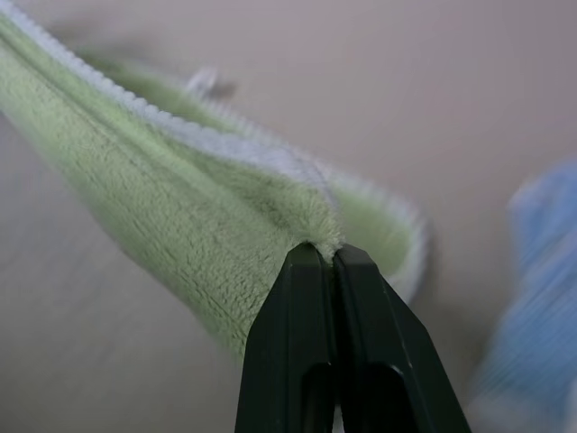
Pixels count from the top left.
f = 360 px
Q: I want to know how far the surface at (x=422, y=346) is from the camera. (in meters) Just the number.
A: 0.062
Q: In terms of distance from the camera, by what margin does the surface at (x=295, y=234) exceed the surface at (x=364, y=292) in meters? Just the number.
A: 0.029
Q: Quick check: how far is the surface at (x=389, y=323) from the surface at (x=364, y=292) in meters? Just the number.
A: 0.008
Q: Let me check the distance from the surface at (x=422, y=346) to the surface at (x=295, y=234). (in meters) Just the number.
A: 0.046
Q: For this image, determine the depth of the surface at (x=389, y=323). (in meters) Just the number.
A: 0.064
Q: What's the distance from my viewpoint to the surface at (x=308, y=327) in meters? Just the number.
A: 0.063
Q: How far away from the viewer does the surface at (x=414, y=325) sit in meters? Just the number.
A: 0.066
